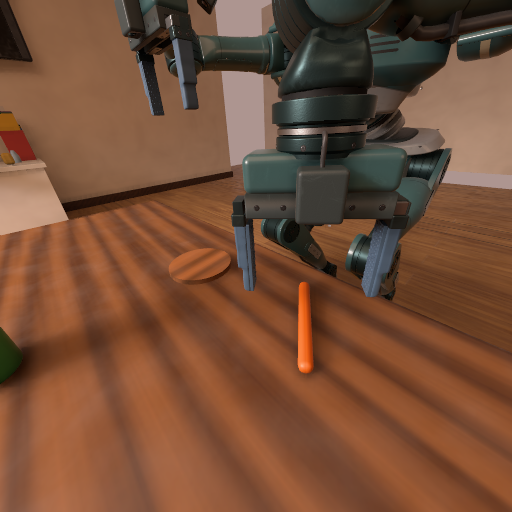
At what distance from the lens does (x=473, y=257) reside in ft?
4.054

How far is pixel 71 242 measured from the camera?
0.487 meters

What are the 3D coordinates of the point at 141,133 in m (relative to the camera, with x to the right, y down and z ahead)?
(-1.359, -1.454, 2.666)

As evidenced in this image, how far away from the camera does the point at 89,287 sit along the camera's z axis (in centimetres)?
33.7

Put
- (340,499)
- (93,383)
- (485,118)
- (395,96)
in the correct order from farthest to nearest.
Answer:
(485,118) > (395,96) > (93,383) > (340,499)

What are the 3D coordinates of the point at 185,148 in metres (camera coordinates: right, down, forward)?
(-0.965, -1.471, 3.073)

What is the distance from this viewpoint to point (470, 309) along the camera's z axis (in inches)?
35.59

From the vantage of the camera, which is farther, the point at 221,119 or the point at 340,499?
the point at 221,119

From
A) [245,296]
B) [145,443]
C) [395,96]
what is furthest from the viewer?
[395,96]

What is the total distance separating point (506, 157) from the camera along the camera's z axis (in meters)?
2.832

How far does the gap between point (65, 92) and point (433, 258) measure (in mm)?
3328

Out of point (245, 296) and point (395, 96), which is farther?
point (395, 96)

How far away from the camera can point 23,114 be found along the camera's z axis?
6.580ft

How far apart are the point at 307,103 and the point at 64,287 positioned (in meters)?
0.407

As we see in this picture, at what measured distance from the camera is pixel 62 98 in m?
2.136

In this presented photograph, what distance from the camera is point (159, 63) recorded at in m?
2.562

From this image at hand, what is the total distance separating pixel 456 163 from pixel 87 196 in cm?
481.8

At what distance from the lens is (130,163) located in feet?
8.824

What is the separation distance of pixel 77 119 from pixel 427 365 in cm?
318.5

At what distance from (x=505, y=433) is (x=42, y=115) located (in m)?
3.226

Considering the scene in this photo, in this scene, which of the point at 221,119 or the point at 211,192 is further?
the point at 221,119

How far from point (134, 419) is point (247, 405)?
0.294 feet

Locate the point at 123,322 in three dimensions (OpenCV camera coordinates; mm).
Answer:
(-160, 80, 271)
